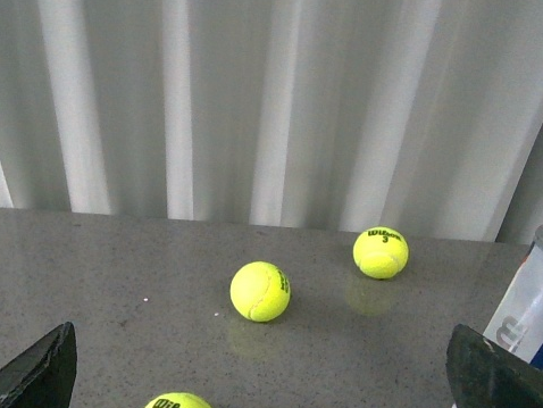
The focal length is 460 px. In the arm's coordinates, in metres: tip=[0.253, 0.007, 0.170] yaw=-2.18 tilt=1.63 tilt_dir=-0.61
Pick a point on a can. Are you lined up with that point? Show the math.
Can: at (535, 322)
Going straight down, the gripper lands: below the image
Gap right in the image ≈ 0.206 m
Gap up in the image ≈ 0.162 m
Image right, in the arm's axes = (cos(yaw), sin(yaw)) = (cos(-2.18), sin(-2.18)) = (-0.572, -0.820)
Image up, in the arm's axes = (-sin(yaw), cos(yaw)) = (0.820, -0.572)
Move = gap right * image right + gap up * image up = 0.206 * (-0.572, -0.820) + 0.162 * (0.820, -0.572) = (0.015, -0.262) m
Target = tip + move = (0.253, 0.007) + (0.015, -0.262) = (0.268, -0.255) m
Distance to move = sqrt(0.015^2 + (-0.262)^2) = 0.262 m
Lined up (within 0.02 m)? 0.262 >= 0.02, so no
